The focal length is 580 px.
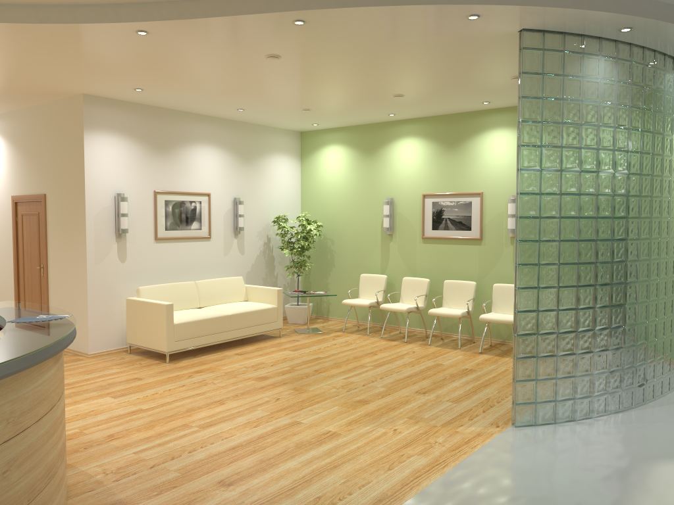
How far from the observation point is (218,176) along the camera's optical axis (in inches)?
357

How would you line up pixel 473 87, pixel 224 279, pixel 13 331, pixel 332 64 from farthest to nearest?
1. pixel 224 279
2. pixel 473 87
3. pixel 332 64
4. pixel 13 331

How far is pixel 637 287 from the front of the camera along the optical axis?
5445 mm

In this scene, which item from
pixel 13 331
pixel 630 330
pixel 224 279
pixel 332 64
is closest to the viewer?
pixel 13 331

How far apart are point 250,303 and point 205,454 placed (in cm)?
436

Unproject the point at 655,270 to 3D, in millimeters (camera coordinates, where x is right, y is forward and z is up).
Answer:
(3069, 5629, -175)

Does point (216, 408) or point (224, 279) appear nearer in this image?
point (216, 408)

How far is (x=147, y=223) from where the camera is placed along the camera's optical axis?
319 inches

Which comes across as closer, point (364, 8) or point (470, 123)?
point (364, 8)

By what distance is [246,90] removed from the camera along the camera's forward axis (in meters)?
7.12

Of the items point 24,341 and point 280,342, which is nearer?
point 24,341

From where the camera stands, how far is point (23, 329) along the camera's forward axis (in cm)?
344

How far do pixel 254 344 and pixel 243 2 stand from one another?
5.03 meters

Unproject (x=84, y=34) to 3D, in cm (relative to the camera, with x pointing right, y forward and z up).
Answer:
(-215, 496, 185)

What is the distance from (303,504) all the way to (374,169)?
6.67m

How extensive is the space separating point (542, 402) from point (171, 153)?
5.97 meters

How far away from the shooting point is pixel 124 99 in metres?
7.69

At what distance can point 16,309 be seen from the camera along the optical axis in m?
4.18

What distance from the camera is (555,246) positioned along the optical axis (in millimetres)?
4998

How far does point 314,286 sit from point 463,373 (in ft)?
13.9

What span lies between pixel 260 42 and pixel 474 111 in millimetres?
4233

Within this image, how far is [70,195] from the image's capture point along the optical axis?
761 cm

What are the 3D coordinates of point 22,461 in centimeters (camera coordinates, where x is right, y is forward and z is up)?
(-156, 290, -104)
